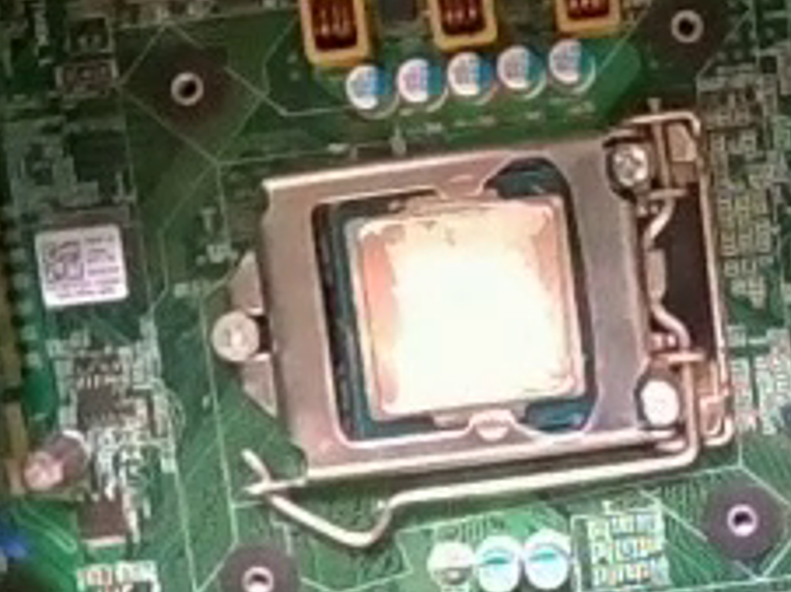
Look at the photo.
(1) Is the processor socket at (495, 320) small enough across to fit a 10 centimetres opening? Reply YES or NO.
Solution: YES.
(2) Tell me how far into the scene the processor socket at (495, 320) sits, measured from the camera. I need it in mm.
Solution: About 205 millimetres.
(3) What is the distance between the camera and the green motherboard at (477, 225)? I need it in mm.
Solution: About 203 millimetres.
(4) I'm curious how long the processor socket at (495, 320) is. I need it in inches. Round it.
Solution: About 3 inches.
